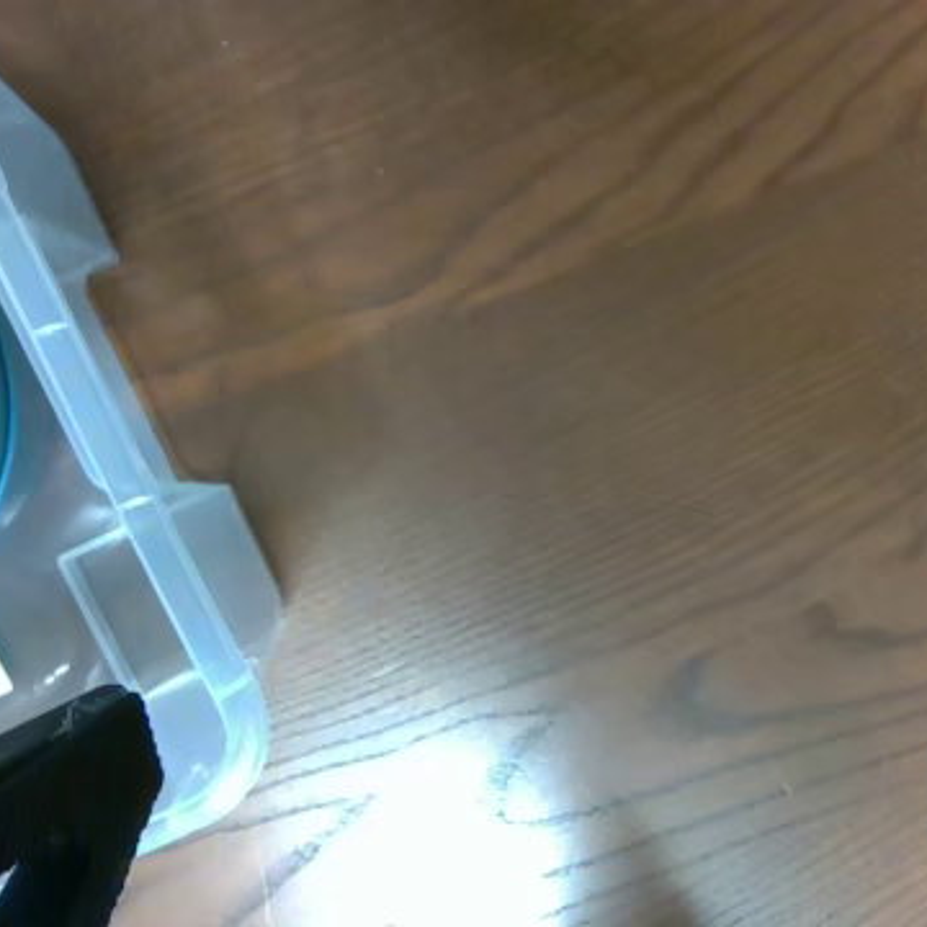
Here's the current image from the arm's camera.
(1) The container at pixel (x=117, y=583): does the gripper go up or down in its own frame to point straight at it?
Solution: down
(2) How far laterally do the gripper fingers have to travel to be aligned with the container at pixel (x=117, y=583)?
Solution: left 177 millimeters
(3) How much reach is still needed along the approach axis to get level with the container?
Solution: 219 millimeters
